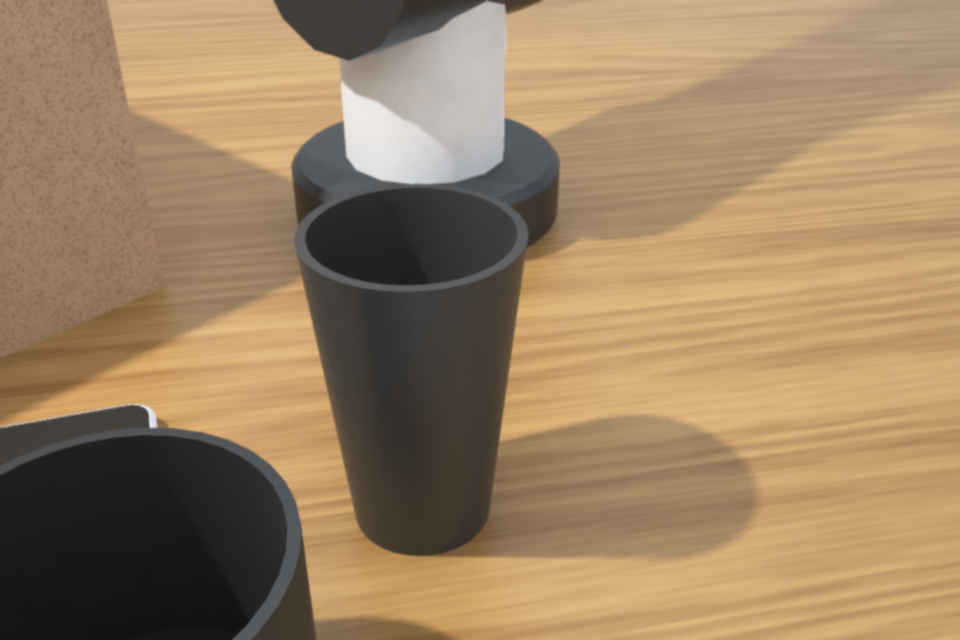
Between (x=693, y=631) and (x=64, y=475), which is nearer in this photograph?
(x=64, y=475)

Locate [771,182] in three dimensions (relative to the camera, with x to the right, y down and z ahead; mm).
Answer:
(168, -79, 547)

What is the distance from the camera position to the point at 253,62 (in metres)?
0.732

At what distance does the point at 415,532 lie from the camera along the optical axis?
29.6 centimetres

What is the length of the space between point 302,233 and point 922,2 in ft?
2.711

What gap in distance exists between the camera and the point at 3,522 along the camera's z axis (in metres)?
0.229

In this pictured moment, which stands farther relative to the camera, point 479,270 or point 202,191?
point 202,191

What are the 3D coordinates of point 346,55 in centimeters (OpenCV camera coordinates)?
(-5.8, -11.6, 41.7)

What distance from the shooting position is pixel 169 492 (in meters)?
0.246

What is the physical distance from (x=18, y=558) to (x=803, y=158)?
0.487 meters

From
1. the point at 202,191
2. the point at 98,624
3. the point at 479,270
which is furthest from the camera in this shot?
the point at 202,191

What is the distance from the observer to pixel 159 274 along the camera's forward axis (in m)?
0.441

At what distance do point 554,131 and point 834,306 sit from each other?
0.242m

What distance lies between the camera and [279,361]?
395 millimetres

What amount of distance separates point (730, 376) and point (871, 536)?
0.093m

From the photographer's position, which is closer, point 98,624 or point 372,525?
point 98,624

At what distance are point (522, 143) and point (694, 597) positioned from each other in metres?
0.282

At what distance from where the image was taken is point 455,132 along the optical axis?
1.472ft

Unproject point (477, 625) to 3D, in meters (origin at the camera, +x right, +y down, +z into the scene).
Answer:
(-0.001, 0.090, 0.281)

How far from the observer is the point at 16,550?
0.235 m

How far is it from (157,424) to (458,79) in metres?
0.203

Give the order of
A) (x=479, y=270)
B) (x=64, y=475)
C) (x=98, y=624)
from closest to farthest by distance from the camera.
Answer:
(x=64, y=475), (x=98, y=624), (x=479, y=270)

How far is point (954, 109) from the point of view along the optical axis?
2.132 ft
